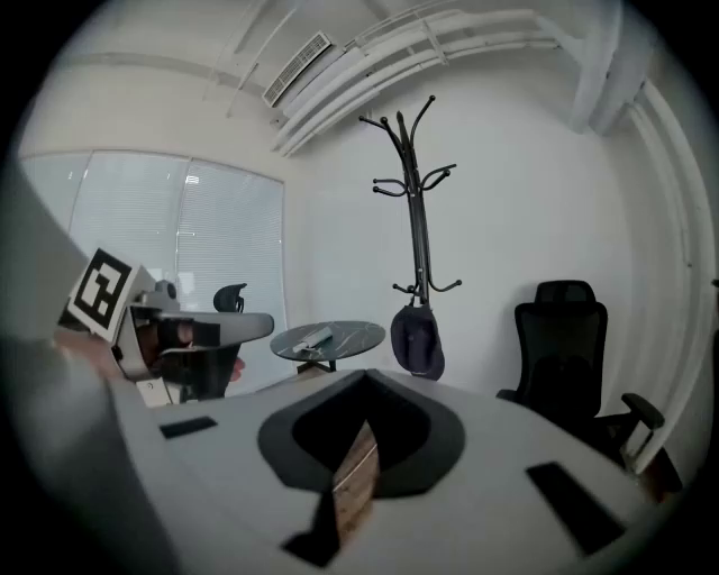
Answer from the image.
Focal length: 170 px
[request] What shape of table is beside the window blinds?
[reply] A round table with a dark marbled top is beside the blinds.
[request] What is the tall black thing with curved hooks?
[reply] It is a coat rack.
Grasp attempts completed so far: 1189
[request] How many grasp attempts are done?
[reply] 1189 grasp attempts
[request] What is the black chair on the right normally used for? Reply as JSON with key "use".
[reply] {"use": "sitting on"}
[request] Now determine: pixel column 310, row 176 or the dark cap located at column 418, row 341, which is farther from the camera?
[reply] pixel column 310, row 176
[request] Say how far the dark cap located at column 418, row 341 is from pixel column 245, row 327. Use cm.
[reply] 42cm
